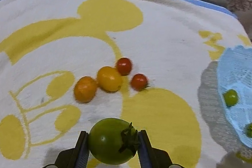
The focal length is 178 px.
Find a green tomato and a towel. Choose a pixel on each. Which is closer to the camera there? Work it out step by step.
Green tomato: pixel (112, 144), depth ~ 10.5 cm
Towel: pixel (161, 38), depth ~ 34.3 cm
Comparison: 10.5 < 34.3
Closer: green tomato
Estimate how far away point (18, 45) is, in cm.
31.8
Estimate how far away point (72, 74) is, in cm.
30.1
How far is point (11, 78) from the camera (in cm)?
28.8
